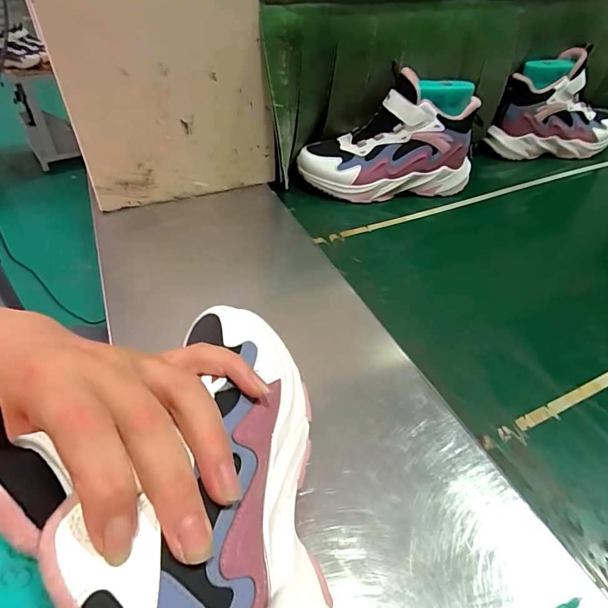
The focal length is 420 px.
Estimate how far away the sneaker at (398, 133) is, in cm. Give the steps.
Edge pixels: (296, 160), (471, 161)
Actual size parallel to the image plane ≈ 25.3 cm
Apparent size = √((471 - 296)² + (161 - 160)²) = 175 px
Depth = focal length · actual size / apparent size = 420 · 25.3 / 175 = 60.7 cm
